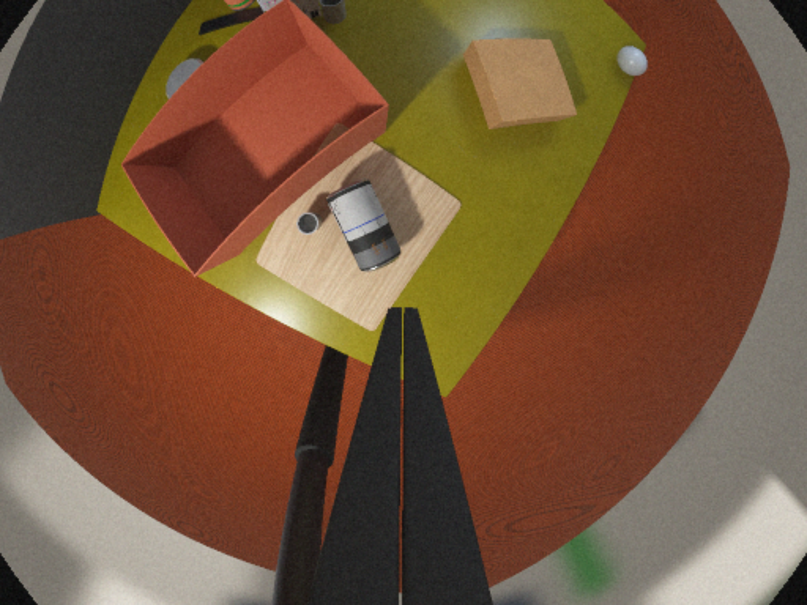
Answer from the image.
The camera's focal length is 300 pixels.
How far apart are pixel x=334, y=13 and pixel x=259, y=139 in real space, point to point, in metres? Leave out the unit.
0.238
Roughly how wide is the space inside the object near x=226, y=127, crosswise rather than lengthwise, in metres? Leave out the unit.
0.207
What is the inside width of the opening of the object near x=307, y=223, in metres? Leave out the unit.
0.028
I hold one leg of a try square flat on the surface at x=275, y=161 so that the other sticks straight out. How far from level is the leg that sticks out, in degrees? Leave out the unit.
90
